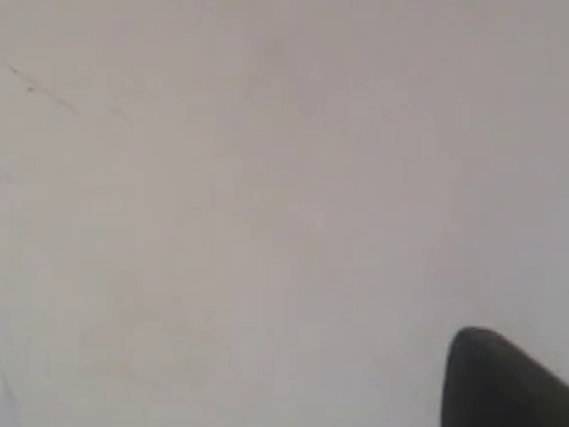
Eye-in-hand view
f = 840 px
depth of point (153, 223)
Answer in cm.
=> 27.3 centimeters.
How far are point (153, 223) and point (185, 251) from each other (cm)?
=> 1.4 centimeters.
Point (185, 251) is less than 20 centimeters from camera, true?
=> No.
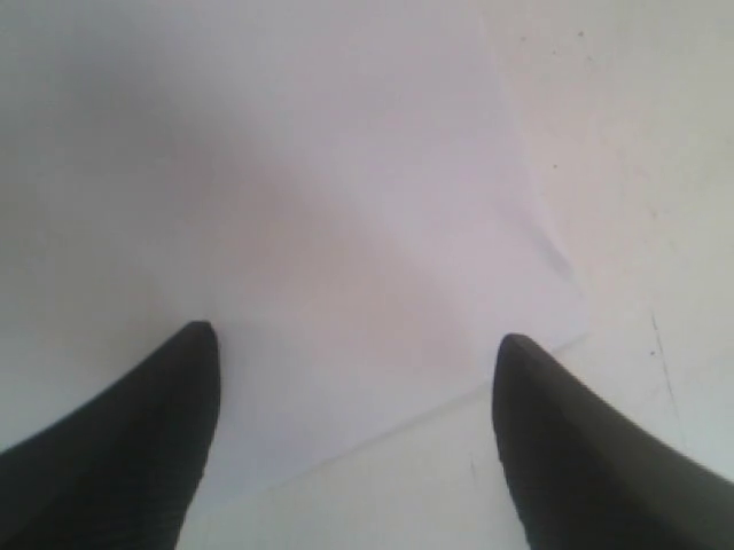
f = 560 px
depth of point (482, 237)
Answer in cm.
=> 14.4 centimeters.
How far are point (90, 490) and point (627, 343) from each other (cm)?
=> 13.4 centimeters.
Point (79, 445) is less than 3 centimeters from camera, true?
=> No.
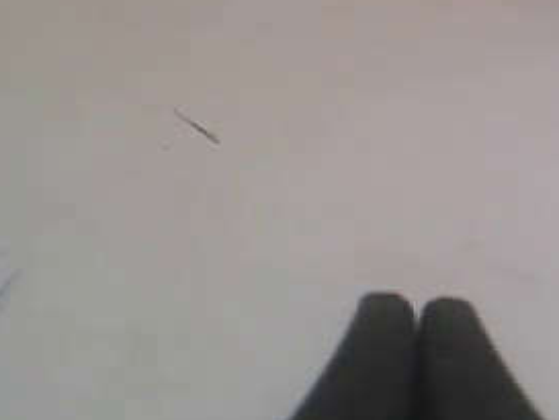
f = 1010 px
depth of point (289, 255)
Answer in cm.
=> 44.8 centimeters.
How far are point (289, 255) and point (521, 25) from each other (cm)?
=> 29.3 centimeters.
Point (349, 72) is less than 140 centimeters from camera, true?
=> Yes.
